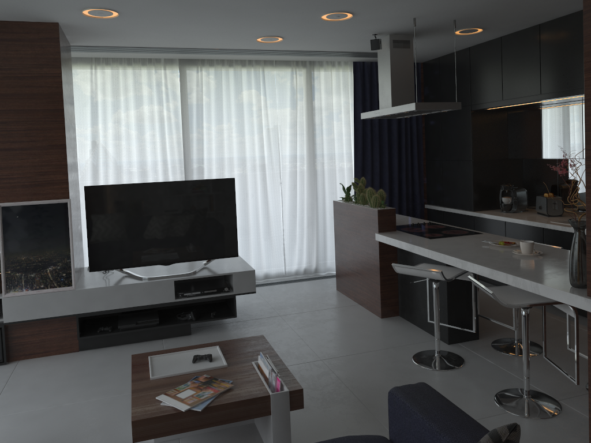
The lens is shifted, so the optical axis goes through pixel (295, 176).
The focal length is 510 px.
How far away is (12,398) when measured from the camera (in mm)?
3246

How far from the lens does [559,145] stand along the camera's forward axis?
5.02m

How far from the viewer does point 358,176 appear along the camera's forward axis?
623 centimetres

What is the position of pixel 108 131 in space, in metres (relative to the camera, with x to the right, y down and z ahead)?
(-2.00, -0.48, 5.44)

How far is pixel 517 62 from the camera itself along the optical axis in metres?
4.84

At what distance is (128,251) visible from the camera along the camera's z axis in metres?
4.23

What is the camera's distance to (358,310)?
186 inches

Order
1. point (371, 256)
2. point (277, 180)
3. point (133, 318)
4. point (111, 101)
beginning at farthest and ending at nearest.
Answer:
point (277, 180) → point (111, 101) → point (371, 256) → point (133, 318)

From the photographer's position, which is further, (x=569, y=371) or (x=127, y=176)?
(x=127, y=176)

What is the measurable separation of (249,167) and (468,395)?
357cm

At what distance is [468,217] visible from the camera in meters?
5.67

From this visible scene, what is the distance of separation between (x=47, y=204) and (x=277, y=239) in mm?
2761

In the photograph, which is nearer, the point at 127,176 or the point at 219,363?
the point at 219,363

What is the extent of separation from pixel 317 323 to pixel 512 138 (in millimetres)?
3032

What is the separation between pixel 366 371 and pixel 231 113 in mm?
3360

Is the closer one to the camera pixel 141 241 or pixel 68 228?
pixel 68 228

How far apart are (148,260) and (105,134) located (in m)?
1.79

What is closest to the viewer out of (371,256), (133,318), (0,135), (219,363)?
(219,363)

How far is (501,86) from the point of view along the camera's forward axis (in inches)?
200

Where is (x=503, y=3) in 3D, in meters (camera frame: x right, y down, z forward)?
(1.57, -1.30, 3.84)

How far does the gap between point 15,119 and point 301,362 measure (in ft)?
9.08

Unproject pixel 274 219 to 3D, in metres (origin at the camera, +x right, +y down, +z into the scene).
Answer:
(-0.25, 0.51, 6.00)

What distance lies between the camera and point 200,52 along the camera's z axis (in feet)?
17.1
